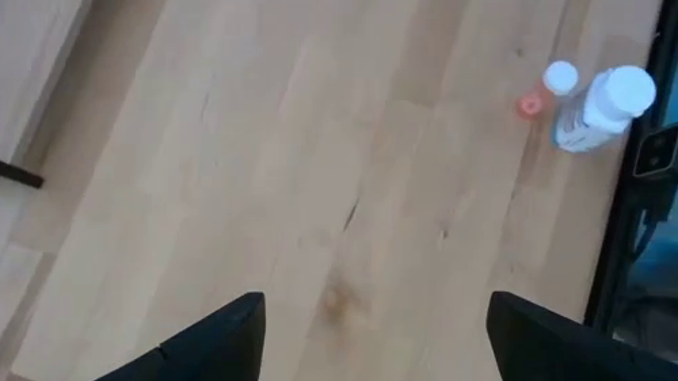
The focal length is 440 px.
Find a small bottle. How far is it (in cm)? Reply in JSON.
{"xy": [557, 82], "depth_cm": 37.1}
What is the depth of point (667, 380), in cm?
6.2
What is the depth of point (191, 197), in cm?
40.8
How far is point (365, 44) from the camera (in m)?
0.434
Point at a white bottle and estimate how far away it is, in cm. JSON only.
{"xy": [600, 111], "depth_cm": 36.1}
